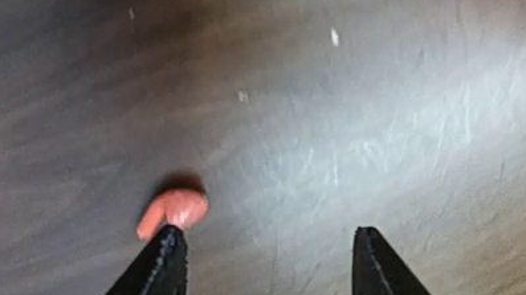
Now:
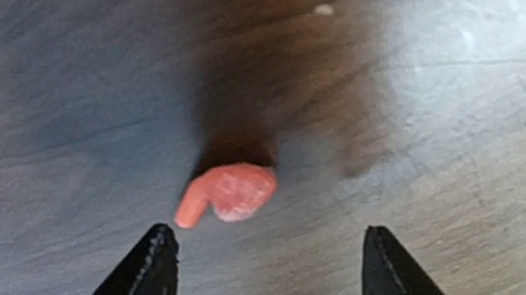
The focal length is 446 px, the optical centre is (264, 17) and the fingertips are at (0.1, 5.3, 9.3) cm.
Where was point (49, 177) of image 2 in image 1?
[46, 197]
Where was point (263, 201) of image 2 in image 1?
[200, 218]
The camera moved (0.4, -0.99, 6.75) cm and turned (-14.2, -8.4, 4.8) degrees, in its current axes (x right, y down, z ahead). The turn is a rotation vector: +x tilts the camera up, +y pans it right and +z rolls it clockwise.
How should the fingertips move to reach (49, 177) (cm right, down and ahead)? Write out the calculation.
Same point in image 1: (46, 197)
Lens distortion: too large to triangulate
Estimated depth: about 11.8 cm
Right of the camera: about -6.5 cm
Down from the camera: about 4.8 cm
Offset = (right, down, depth) - fingertips = (-6.5, 4.8, 11.8) - (0.1, 5.3, 9.3) = (-6.6, -0.5, 2.5) cm
Between the fingers? no
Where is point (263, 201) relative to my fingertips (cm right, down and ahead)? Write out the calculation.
Same point in image 1: (200, 218)
Lens distortion: too large to triangulate
Estimated depth: about 10.3 cm
Right of the camera: about 0.0 cm
Down from the camera: about 4.5 cm
Offset = (right, down, depth) - fingertips = (0.0, 4.5, 10.3) - (0.1, 5.3, 9.3) = (-0.1, -0.8, 1.0) cm
Between the fingers? maybe
